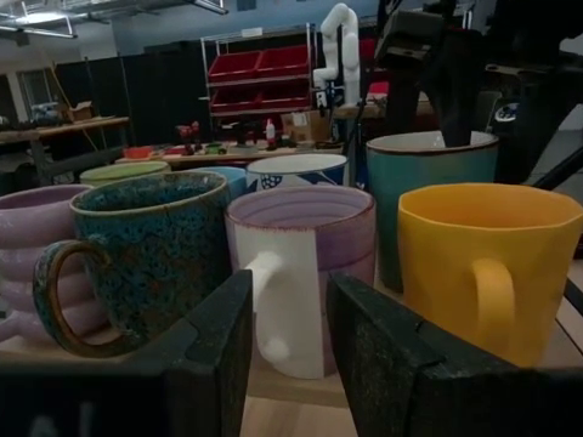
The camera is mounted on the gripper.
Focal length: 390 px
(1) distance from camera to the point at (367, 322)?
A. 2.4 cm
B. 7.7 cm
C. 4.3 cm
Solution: B.
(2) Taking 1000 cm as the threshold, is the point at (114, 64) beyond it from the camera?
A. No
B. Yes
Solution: A.
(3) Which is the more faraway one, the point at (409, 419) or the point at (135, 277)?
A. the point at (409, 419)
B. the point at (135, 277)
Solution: B.
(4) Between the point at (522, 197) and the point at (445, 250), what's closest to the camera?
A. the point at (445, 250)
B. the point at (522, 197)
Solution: A.
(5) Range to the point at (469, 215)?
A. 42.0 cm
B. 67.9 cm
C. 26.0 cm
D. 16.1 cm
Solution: C.
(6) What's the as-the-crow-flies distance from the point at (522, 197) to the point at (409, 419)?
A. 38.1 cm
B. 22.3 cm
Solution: B.
